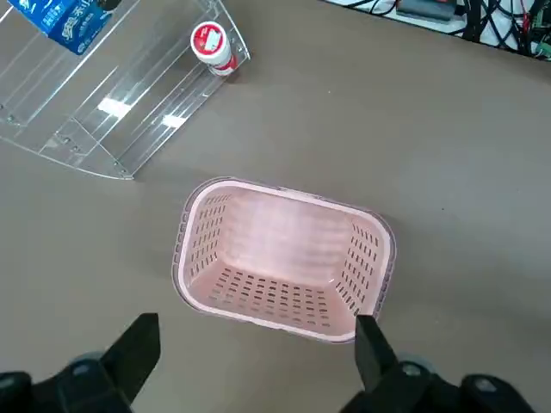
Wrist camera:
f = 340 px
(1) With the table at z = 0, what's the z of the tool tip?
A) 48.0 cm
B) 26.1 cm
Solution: A
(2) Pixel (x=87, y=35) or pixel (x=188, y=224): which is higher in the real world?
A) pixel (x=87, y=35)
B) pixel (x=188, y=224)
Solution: A
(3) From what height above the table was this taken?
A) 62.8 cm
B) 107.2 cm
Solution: A
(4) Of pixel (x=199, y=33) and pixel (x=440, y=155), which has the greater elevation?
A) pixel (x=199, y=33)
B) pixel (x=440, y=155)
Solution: A
